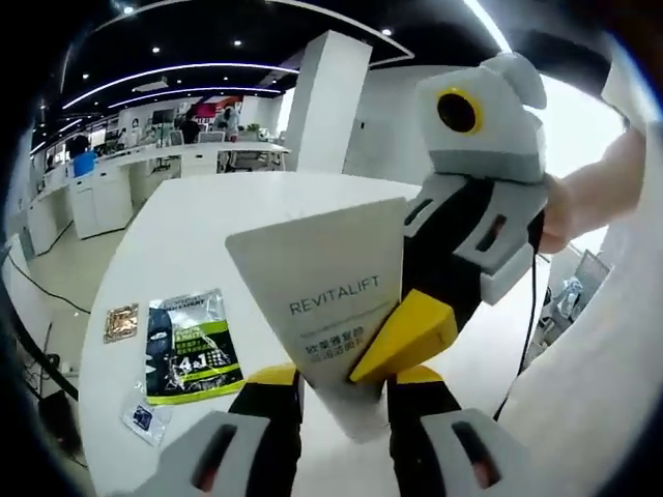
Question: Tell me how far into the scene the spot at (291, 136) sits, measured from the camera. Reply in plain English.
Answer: In camera coordinates, the spot at (291, 136) has a depth of 251.5 cm.

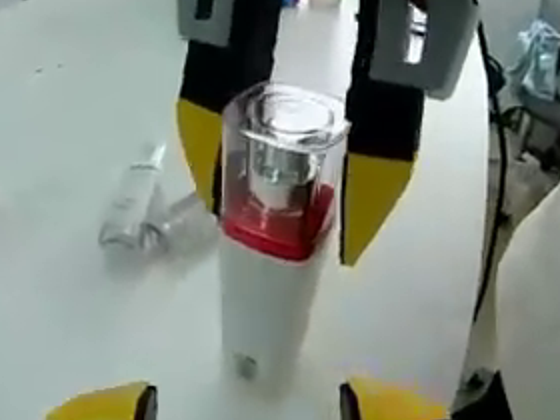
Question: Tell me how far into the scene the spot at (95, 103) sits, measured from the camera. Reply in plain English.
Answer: In camera coordinates, the spot at (95, 103) has a depth of 46.4 cm.

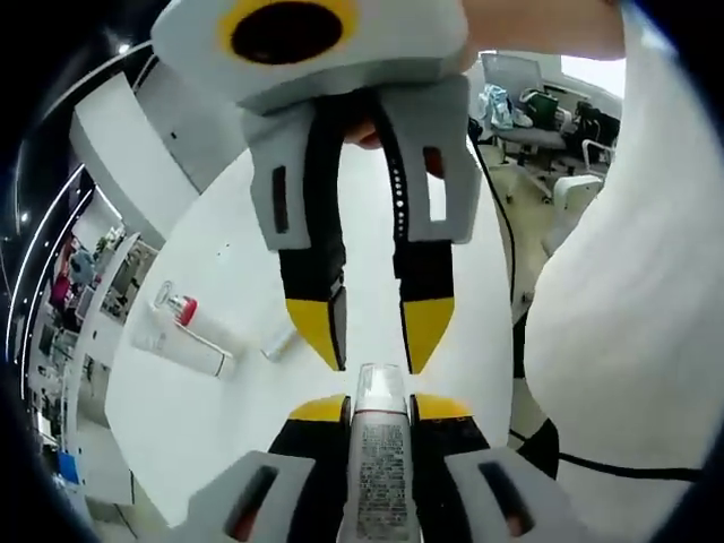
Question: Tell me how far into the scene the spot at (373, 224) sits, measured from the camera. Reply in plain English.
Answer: In camera coordinates, the spot at (373, 224) has a depth of 41.0 cm.

